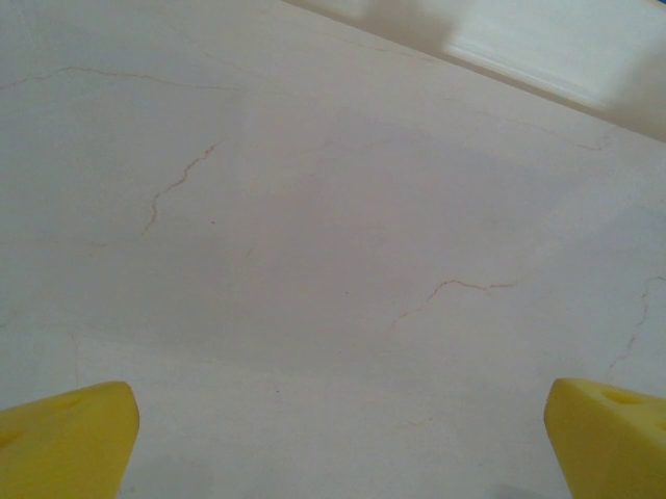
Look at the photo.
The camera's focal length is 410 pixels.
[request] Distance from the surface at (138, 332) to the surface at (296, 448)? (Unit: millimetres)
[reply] 114 mm
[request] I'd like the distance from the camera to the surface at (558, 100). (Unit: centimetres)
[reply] 51.2 cm
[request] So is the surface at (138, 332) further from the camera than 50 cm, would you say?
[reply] no
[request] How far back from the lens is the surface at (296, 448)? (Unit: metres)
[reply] 0.234 m
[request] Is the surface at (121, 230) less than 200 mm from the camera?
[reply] no
